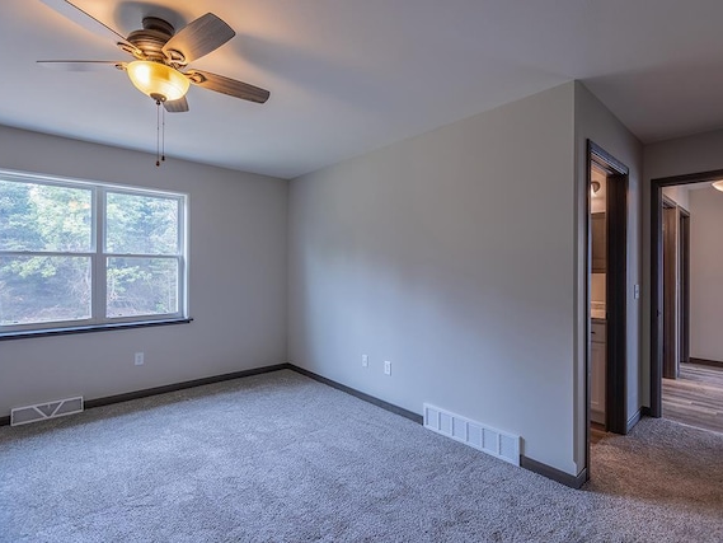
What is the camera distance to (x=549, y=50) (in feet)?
6.60

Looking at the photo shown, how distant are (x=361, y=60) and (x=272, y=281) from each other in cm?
326

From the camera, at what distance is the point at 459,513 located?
6.77 feet

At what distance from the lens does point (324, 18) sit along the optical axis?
5.83ft

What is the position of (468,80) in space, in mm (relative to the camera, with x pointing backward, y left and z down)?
(-2352, -652, -1164)

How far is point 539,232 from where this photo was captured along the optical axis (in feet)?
8.20

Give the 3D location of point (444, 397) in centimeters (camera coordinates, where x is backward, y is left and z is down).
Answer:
(-308, -66, 101)

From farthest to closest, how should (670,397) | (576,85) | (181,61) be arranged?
1. (670,397)
2. (576,85)
3. (181,61)

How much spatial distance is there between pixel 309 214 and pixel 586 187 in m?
3.04

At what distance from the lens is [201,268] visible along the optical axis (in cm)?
430

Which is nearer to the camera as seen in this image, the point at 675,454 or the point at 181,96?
the point at 181,96

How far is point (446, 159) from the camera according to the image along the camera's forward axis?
3.08m

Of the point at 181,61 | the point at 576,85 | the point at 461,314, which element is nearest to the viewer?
the point at 181,61

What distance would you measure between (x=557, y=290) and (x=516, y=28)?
148 cm

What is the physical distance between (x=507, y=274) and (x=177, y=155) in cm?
344

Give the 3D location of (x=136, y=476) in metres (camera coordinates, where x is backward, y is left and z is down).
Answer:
(-2.42, 1.41, 1.28)

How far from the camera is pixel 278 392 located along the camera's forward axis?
160 inches

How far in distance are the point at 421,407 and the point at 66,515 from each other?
7.89 feet

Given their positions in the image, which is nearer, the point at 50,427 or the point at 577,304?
the point at 577,304

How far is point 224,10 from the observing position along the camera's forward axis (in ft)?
5.69

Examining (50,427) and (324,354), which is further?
(324,354)

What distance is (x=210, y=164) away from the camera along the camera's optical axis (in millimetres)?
4335

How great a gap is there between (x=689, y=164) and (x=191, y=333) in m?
4.99
